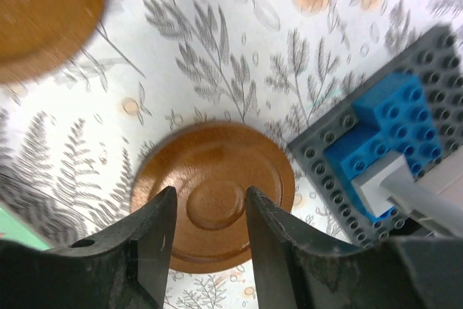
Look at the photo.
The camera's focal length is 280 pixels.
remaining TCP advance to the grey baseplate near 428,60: 8.2 cm
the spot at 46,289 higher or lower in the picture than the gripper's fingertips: lower
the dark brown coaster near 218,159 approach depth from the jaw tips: 2.7 cm
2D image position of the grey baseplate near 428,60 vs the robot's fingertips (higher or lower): higher
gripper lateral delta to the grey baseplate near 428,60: right: 14.2 cm
